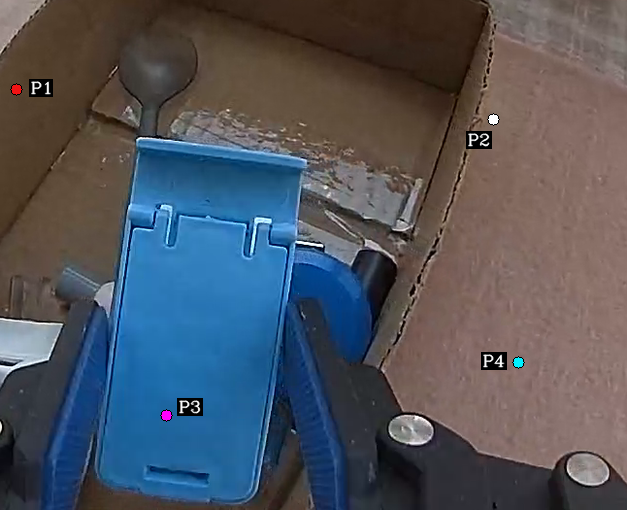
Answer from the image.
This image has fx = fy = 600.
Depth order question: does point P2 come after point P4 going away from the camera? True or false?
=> true
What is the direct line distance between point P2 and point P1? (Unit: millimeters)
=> 210 mm
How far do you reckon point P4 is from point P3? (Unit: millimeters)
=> 160 mm
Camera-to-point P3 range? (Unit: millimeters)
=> 110 mm
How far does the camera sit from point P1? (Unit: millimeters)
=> 210 mm
